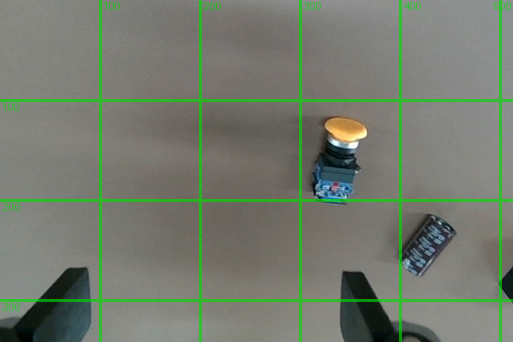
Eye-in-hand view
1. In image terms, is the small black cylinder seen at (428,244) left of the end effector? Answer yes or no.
no
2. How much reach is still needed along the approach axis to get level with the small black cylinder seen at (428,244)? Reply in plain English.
To be level with the small black cylinder seen at (428,244), the gripper must still advance 26.5 cm.
